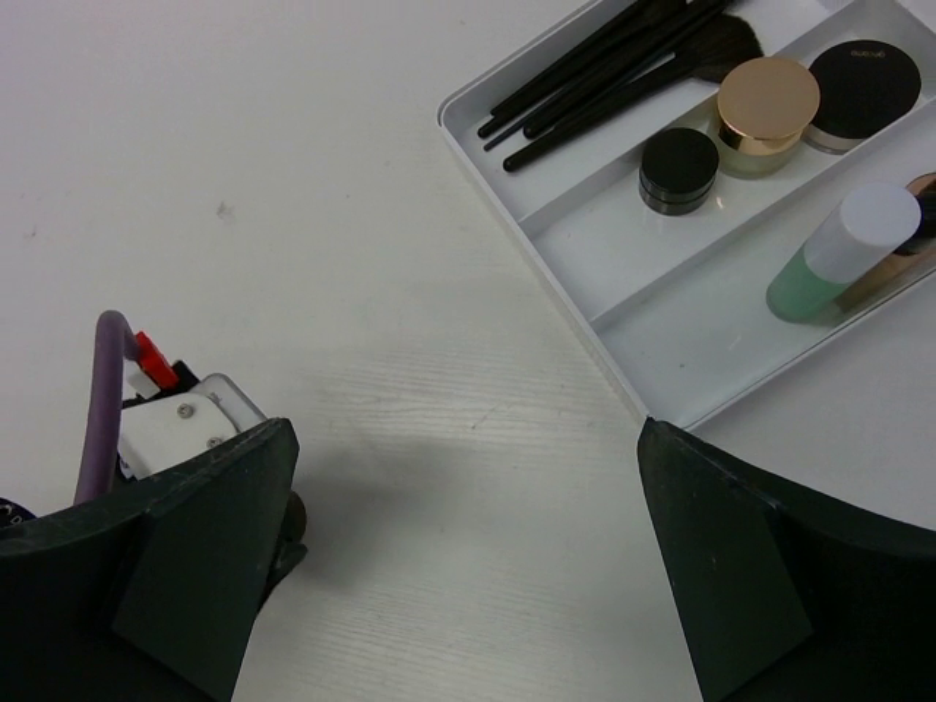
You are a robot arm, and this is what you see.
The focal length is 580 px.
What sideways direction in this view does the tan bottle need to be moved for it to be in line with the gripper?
left
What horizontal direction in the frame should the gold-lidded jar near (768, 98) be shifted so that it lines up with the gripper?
left
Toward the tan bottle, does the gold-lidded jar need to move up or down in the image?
down
